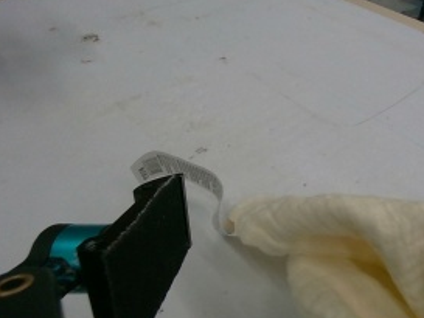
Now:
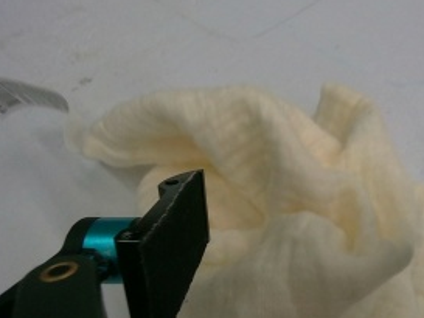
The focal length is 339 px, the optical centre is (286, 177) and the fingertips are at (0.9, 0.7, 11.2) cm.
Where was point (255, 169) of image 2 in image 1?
out of view
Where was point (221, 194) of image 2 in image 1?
[372, 295]
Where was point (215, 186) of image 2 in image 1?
[364, 285]
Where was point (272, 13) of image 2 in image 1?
[368, 103]
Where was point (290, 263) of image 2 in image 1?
out of view
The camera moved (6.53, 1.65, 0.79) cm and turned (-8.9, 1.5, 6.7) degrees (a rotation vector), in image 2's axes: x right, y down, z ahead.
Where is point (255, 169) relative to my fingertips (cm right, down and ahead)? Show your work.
In image 1: out of view, so can't triangulate
Estimated depth ≈ 12.6 cm
Right of the camera = (x − centre x) × depth / focal length = (255 − 286) × 12.6 / 339 = -1.2 cm
Down from the camera = (y − centre y) × depth / focal length = (169 − 177) × 12.6 / 339 = -0.3 cm
Offset = (right, down, depth) − fingertips = (-1.2, -0.3, 12.6) − (0.9, 0.7, 11.2) = (-2.1, -1.0, 1.4) cm
If I closed now, would that point be between the fingertips? no
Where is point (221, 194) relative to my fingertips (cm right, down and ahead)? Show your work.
In image 1: (372, 295)
Lens distortion: small
Without the rotation = (372, 295) rotated by (8.9, -1.5, -6.7) degrees = (369, 228)
Parallax in x = 369 − 221 = 148 px
Pixels from centre = 369 − 286 = 83 px
Depth = (focal length × move right − pixels from centre × move ahead) / parallax = (339 × 6.53 − 83 × 0.79) / 148 = (2213.67 − 65.57) / 148 = 2148.1 / 148 = 14.5 cm
Right of the camera = (x − centre x) × depth / focal length = (221 − 286) × 14.5 / 339 = -2.8 cm
Down from the camera = (y − centre y) × depth / focal length = (194 − 177) × 14.5 / 339 = 0.7 cm
Offset = (right, down, depth) − fingertips = (-2.8, 0.7, 14.5) − (0.9, 0.7, 11.2) = (-3.7, 0.0, 3.3) cm
If I closed now, would that point be between the fingertips? no
